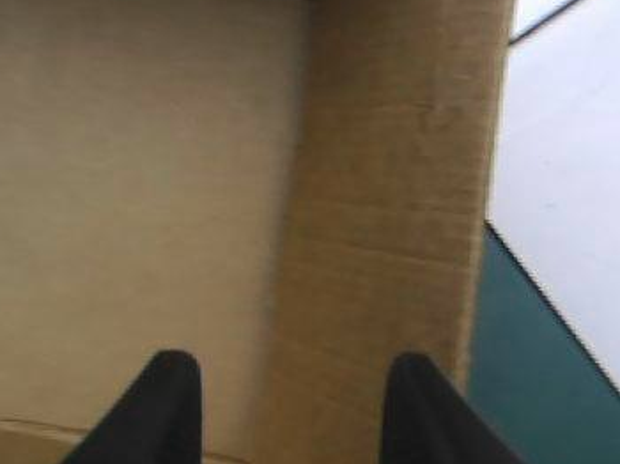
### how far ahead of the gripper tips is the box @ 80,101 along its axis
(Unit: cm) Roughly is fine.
Approx. 22cm

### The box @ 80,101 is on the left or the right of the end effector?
Left

